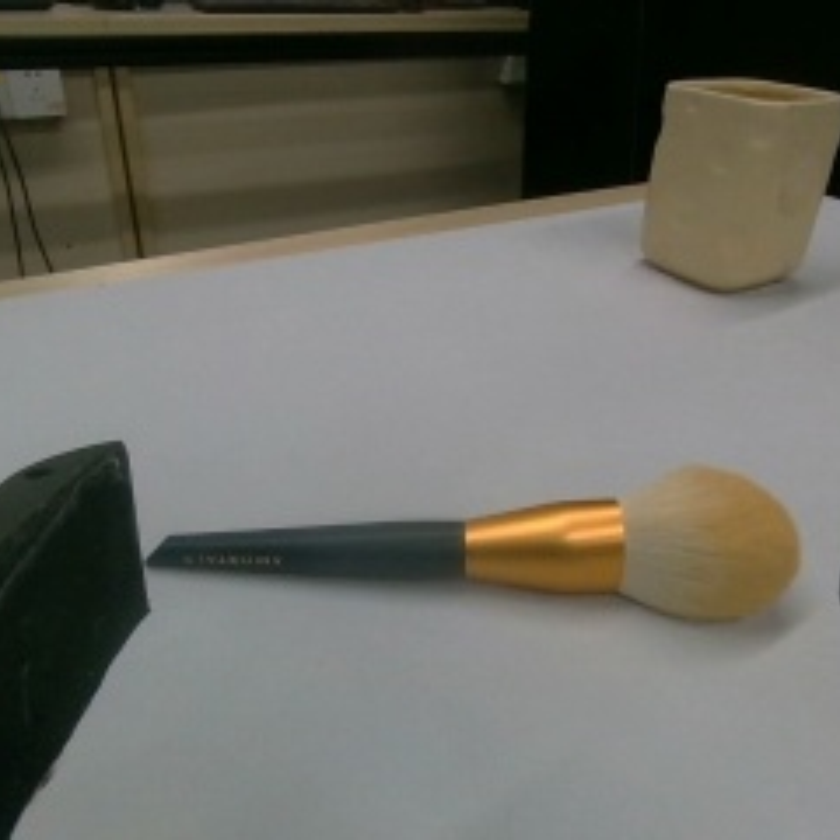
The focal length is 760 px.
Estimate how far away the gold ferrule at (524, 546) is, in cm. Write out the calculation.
Physical size ≈ 4.4 cm
Endpoints: (467, 546), (621, 546)
Size in pixels = 621 - 467 = 154 px
Distance from the camera = focal length · physical size / size in pixels = 760 · 4.4 / 154 = 21.7 cm
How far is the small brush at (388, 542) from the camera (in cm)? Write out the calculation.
Physical size ≈ 18.8 cm
Endpoints: (166, 542), (796, 542)
Size in pixels = 796 - 166 = 630 px
Distance from the camera = focal length · physical size / size in pixels = 760 · 18.8 / 630 = 22.7 cm
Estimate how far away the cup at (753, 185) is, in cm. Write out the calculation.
Physical size ≈ 9.7 cm
Endpoints: (651, 165), (819, 199)
Size in pixels = √((819 - 651)² + (199 - 165)²) = 171 px
Distance from the camera = focal length · physical size / size in pixels = 760 · 9.7 / 171 = 43.1 cm
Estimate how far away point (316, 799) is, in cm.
17.5
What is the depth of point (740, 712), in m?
0.20
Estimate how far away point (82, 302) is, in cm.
41.2
